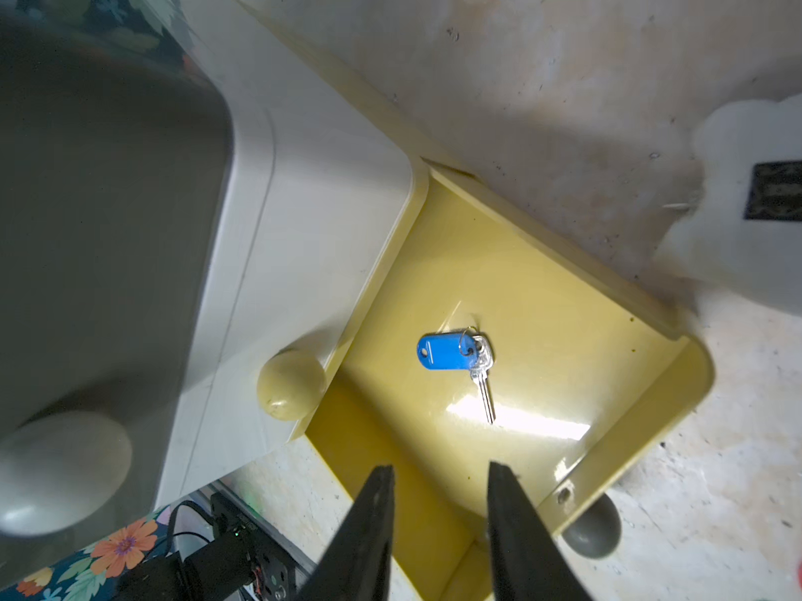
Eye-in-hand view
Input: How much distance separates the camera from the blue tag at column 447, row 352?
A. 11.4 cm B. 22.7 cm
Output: B. 22.7 cm
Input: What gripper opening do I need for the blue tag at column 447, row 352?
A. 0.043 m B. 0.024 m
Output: B. 0.024 m
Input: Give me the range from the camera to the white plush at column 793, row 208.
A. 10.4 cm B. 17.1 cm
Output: A. 10.4 cm
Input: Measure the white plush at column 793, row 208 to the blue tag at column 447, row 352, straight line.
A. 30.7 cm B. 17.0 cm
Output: B. 17.0 cm
